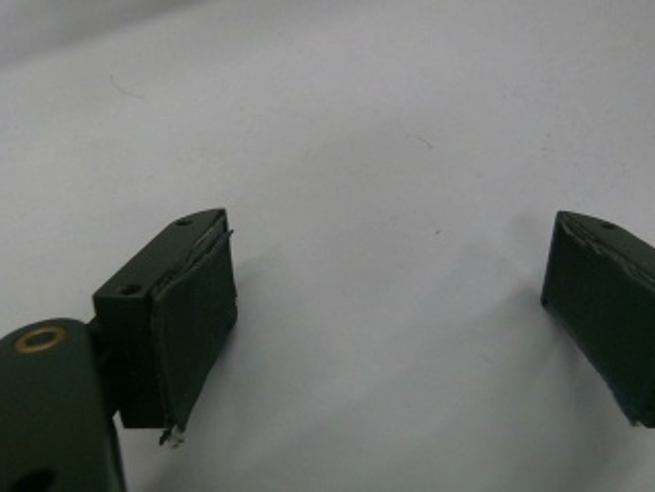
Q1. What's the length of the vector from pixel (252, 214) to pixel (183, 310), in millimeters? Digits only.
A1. 55

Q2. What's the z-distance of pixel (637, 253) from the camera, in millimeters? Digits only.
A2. 72

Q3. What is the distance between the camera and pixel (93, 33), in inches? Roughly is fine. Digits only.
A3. 6

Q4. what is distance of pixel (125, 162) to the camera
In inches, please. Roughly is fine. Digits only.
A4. 5

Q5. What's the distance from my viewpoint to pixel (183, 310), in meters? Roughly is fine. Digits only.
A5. 0.07

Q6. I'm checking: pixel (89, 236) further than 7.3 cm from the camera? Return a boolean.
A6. True

